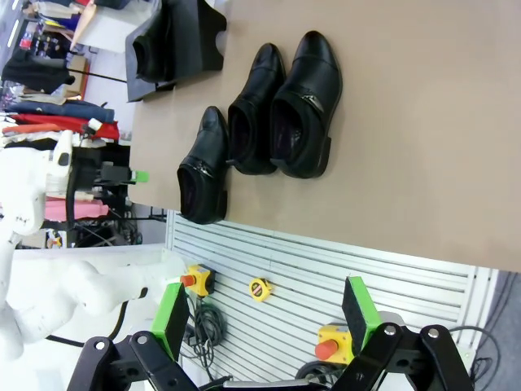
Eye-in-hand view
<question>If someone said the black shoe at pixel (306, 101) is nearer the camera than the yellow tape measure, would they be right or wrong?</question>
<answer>right</answer>
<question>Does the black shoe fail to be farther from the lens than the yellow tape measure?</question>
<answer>yes</answer>
